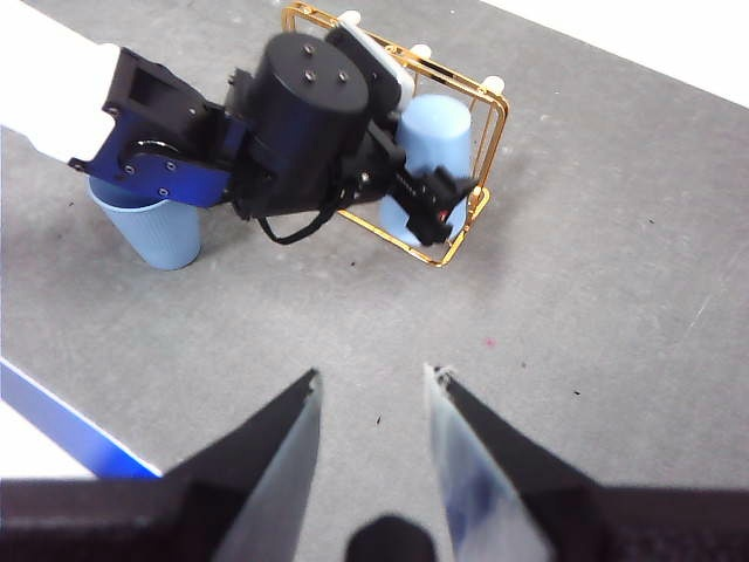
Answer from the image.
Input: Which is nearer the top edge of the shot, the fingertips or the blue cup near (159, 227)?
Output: the blue cup near (159, 227)
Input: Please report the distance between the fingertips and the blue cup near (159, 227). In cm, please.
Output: 37.8 centimetres
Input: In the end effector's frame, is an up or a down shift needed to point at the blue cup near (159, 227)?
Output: down
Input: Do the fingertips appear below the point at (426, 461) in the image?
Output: no
